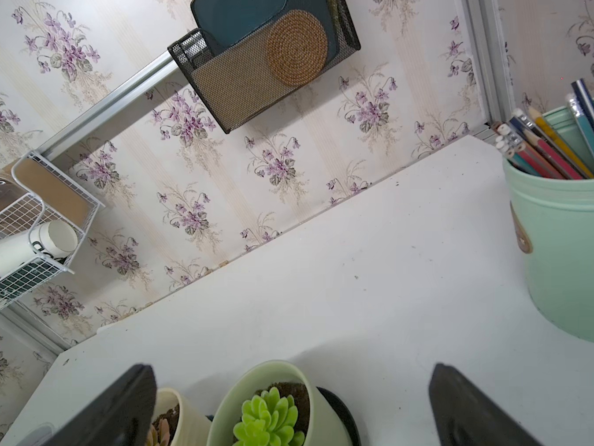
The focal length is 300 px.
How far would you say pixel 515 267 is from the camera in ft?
1.131

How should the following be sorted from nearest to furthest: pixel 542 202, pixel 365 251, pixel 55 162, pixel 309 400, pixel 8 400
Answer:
pixel 542 202 < pixel 309 400 < pixel 365 251 < pixel 55 162 < pixel 8 400

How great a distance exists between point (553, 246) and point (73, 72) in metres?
0.744

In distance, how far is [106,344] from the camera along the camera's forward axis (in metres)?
0.691

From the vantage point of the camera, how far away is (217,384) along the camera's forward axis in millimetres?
433

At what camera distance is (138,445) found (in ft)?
0.302

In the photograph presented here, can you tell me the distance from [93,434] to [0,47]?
0.741 metres

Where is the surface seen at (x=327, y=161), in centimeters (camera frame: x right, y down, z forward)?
(6.6, -12.6, 64.7)

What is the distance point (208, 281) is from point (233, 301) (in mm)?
134

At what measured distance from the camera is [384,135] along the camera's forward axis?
2.066 feet

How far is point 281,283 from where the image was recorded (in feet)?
1.750

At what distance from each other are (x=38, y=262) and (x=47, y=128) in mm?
267

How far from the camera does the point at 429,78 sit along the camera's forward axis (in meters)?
0.586

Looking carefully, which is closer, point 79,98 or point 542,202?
point 542,202

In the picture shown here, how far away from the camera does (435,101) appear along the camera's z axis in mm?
606

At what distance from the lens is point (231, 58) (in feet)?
1.478

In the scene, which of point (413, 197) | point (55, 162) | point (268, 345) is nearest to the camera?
point (268, 345)

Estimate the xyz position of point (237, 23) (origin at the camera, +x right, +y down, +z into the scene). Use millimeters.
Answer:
(-88, -276, 427)

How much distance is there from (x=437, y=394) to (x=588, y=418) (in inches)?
9.40

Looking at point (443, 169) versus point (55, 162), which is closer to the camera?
point (443, 169)

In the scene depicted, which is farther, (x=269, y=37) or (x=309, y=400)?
(x=269, y=37)

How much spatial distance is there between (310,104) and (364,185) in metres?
0.206

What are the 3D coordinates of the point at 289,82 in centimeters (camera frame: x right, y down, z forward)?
(-1.3, -21.7, 48.4)
